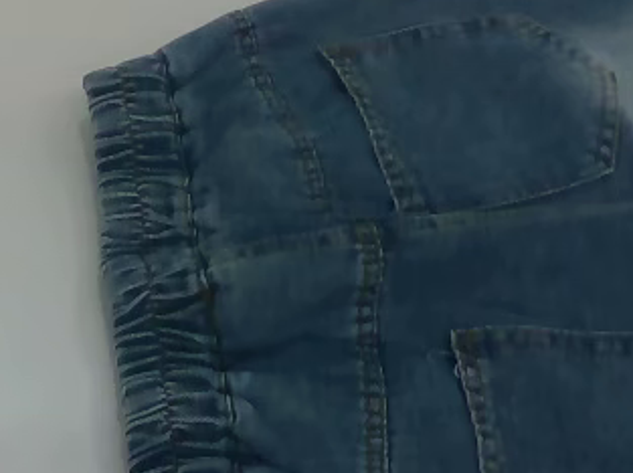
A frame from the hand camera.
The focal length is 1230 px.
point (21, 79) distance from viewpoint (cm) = 61
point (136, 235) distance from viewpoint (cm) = 53
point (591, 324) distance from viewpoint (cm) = 52
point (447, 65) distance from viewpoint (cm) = 61
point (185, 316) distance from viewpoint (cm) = 50
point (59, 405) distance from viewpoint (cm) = 49
